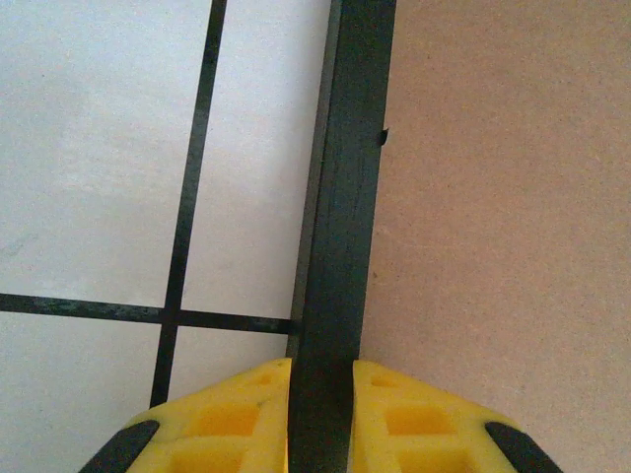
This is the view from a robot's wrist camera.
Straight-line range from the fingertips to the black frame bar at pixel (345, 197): 4.5cm.
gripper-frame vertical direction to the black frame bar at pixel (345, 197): Up.
